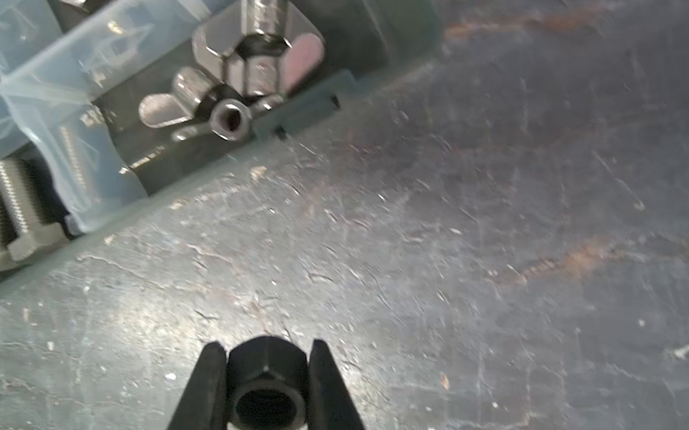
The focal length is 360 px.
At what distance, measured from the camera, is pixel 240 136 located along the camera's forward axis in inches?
6.13

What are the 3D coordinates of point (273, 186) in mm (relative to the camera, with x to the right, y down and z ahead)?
(-36, -13, 178)

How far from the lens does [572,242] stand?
19.2 cm

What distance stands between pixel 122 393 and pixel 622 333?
0.245m

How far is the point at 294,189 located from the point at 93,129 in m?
0.101

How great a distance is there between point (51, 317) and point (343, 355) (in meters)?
0.160

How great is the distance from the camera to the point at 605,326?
0.199 meters

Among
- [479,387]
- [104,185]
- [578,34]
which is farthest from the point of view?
[479,387]

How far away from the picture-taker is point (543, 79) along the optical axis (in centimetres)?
17.9

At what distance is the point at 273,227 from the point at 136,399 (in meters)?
0.117

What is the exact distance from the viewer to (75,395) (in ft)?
0.623

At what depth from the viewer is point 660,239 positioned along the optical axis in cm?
19.4

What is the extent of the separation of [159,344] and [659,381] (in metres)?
0.233

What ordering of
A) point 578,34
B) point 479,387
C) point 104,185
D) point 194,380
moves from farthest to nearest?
point 479,387 → point 578,34 → point 104,185 → point 194,380

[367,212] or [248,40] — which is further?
[367,212]

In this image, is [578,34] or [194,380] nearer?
[194,380]

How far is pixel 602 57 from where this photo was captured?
179 millimetres

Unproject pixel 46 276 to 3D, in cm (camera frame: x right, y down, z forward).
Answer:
(-16.4, 3.3, 17.8)

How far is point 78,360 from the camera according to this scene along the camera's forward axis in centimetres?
18.7

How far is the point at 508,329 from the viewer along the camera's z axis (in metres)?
0.197

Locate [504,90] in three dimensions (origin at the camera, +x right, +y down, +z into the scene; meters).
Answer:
(0.070, -0.055, 0.179)

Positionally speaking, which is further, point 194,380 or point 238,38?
point 238,38

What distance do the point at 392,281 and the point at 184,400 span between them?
0.420 feet
